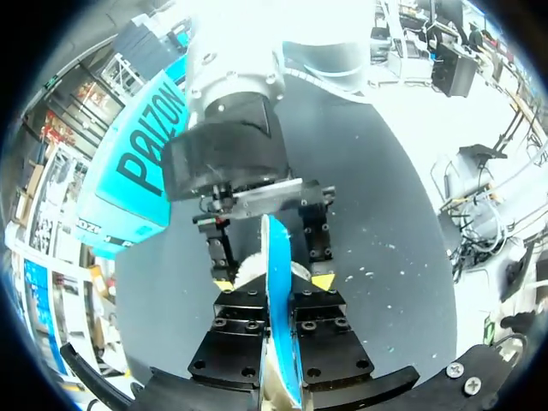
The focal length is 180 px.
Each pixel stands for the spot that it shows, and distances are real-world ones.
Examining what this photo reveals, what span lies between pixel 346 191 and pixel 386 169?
63 millimetres

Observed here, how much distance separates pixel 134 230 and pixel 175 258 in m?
0.104

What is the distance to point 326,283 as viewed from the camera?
5.61 inches

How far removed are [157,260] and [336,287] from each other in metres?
0.292

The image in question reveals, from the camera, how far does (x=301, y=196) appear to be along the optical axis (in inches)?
5.16

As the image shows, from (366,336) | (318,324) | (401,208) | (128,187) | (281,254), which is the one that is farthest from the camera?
(128,187)

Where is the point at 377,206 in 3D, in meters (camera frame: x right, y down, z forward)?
(0.110, -0.004, 0.182)

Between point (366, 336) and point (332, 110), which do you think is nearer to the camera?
point (366, 336)

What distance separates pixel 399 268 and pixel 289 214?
140 mm

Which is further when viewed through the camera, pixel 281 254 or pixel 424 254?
pixel 424 254

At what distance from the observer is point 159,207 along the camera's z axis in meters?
0.266

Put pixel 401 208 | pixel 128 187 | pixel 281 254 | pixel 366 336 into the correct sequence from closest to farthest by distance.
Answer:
1. pixel 281 254
2. pixel 366 336
3. pixel 401 208
4. pixel 128 187

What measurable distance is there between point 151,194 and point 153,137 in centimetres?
12.2

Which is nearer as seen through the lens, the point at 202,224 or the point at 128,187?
the point at 202,224

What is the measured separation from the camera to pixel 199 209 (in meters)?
0.261

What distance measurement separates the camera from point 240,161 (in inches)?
3.47

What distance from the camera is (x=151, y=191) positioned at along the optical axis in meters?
0.254

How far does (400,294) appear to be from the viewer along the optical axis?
5.60 inches

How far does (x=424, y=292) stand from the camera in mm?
132

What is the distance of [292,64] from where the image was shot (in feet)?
1.138

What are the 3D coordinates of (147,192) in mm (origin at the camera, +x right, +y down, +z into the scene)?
(-221, -31, 244)

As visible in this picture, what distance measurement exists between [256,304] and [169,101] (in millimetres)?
474

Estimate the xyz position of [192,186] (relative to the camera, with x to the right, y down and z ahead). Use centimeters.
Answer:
(-4.6, -1.3, 8.6)
